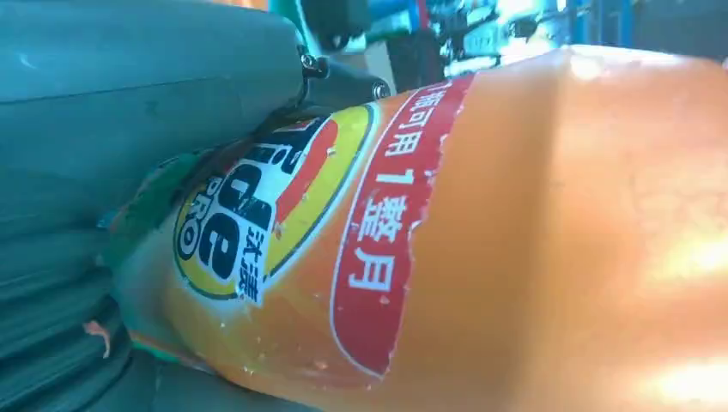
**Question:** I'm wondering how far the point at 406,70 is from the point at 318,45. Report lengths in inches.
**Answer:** 37.4 inches

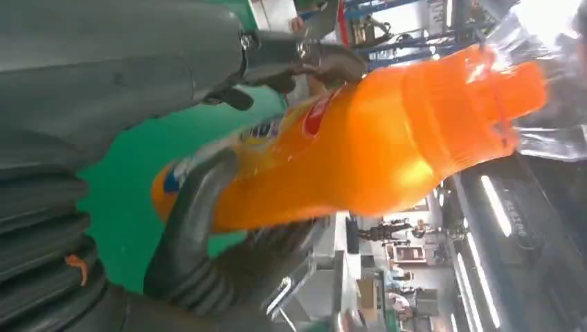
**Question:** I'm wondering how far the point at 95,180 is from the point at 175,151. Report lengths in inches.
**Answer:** 5.4 inches

